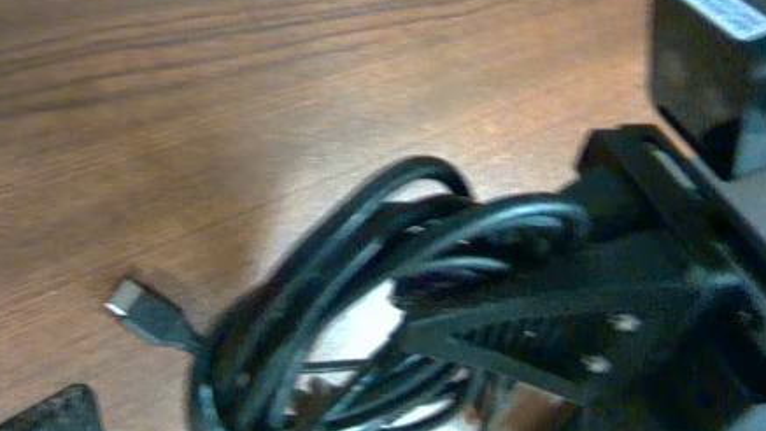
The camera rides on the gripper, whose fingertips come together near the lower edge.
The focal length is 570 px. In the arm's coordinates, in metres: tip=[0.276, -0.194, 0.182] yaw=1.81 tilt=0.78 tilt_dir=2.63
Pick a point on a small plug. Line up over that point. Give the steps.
Small plug: at (149, 314)
Going straight down, the gripper lands at: (106, 321)
Offset right in the image ≈ 0.017 m
Offset up in the image ≈ 0.003 m
Image right, in the arm's axes = (cos(yaw), sin(yaw)) = (cos(1.81), sin(1.81)) = (-0.237, 0.972)
Image up, in the arm's axes = (-sin(yaw), cos(yaw)) = (-0.972, -0.237)
Move = offset right · image right + offset up · image up = 0.017 · (-0.237, 0.972) + 0.003 · (-0.972, -0.237) = (-0.007, 0.016) m
New position = tip + move = (0.276, -0.194) + (-0.007, 0.016) = (0.269, -0.178) m
Distance to move = √((-0.007)² + 0.016²) = 0.017 m
Lined up to begin with (within 0.02 m)? 0.017 < 0.02, so yes
